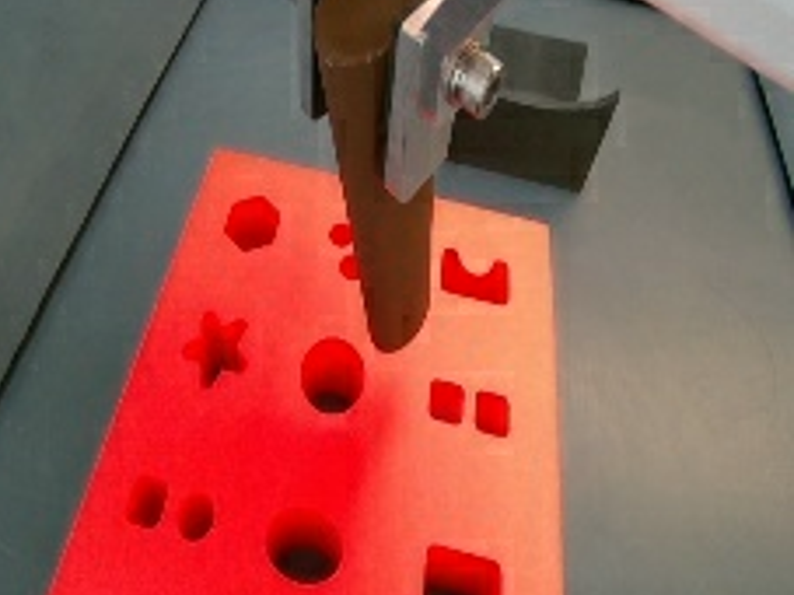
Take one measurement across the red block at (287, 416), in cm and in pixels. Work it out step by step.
True size ≈ 23.0 cm
Edge pixels: (117, 416), (554, 416)
Size in the image = 554 - 117 = 437 px
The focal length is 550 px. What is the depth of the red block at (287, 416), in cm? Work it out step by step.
Depth = focal length × true size / size in the image = 550 × 23.0 / 437 = 28.9 cm
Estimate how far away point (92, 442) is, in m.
0.33
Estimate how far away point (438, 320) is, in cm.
31.8
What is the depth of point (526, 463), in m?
0.28
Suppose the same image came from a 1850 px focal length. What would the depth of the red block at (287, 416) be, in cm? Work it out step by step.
Depth = focal length × true size / size in the image = 1850 × 23.0 / 437 = 97.4 cm
